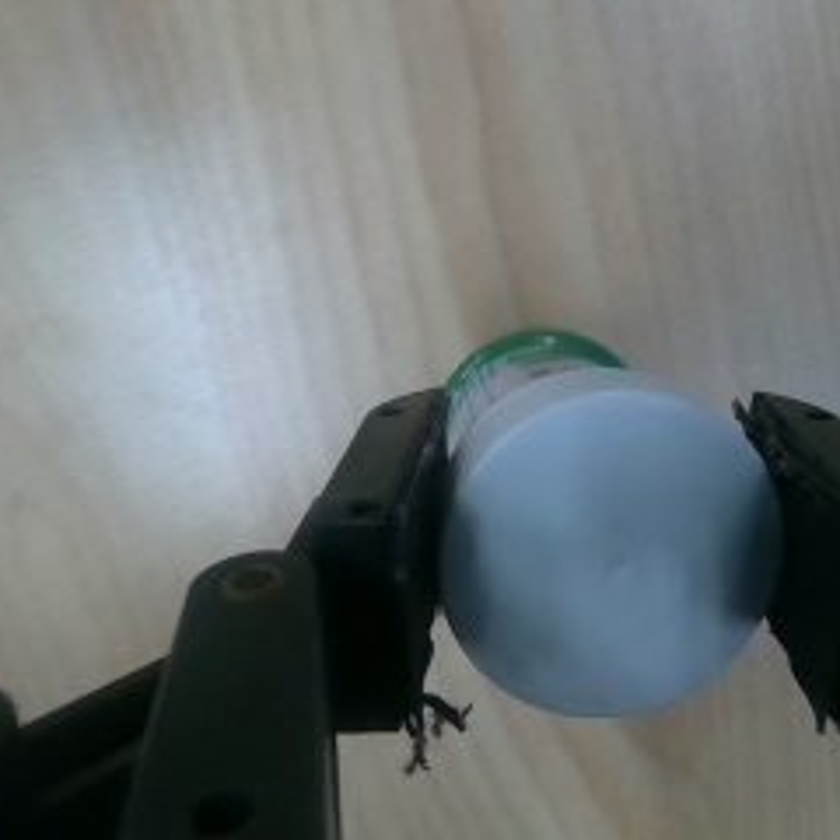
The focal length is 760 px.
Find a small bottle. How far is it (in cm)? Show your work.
Pixel: (610, 523)
Edge pixels: (603, 716), (619, 360)
Size in pixels = sqrt((619 - 603)^2 + (716 - 360)^2) = 356 px
True size: about 4.0 cm
Distance = focal length * true size / size in pixels = 760 * 4.0 / 356 = 8.5 cm
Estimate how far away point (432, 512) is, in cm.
8.8
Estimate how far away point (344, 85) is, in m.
0.147
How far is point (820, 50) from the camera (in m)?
0.154
